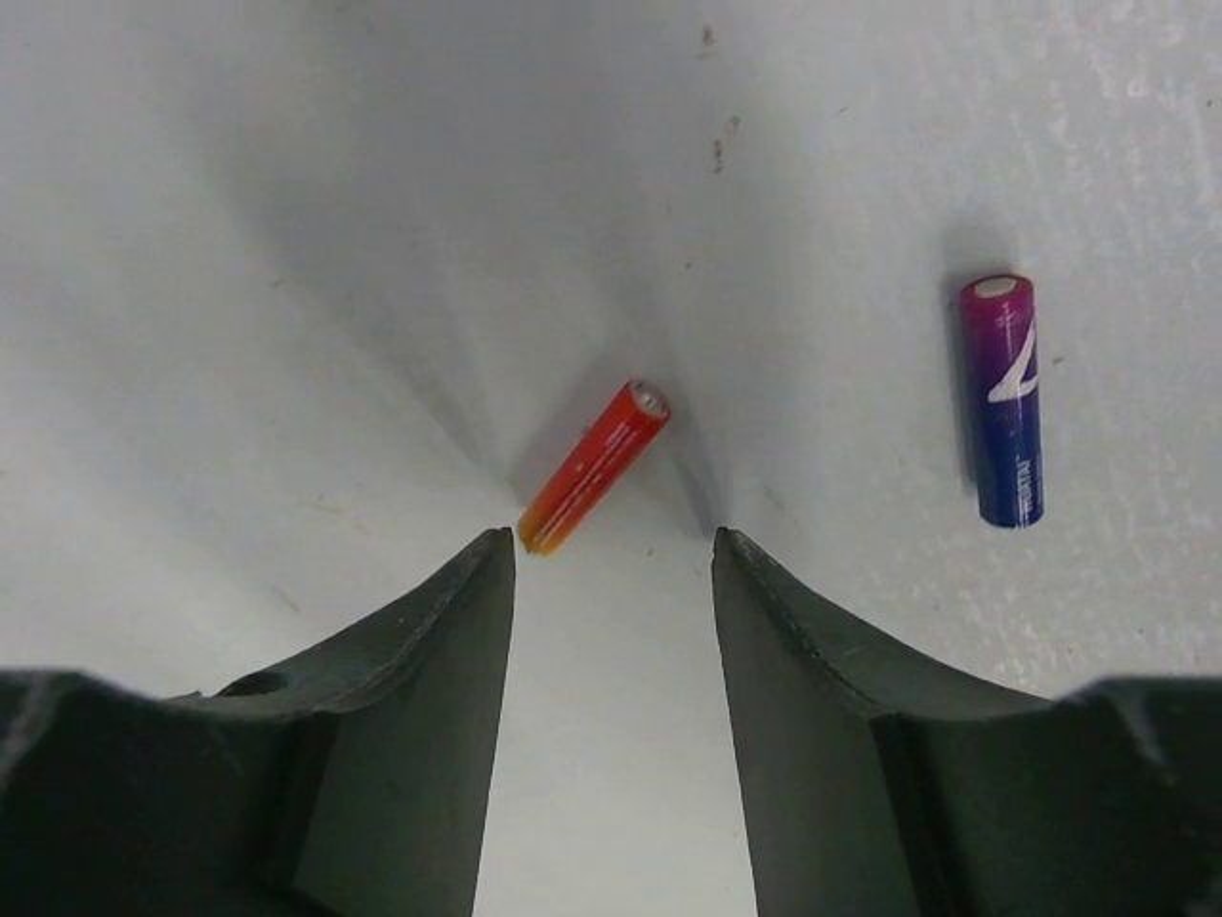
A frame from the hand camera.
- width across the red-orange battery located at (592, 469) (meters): 0.010
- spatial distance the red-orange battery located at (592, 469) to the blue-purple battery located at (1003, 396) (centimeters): 7.2
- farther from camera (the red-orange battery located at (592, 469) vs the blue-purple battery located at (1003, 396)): red-orange battery
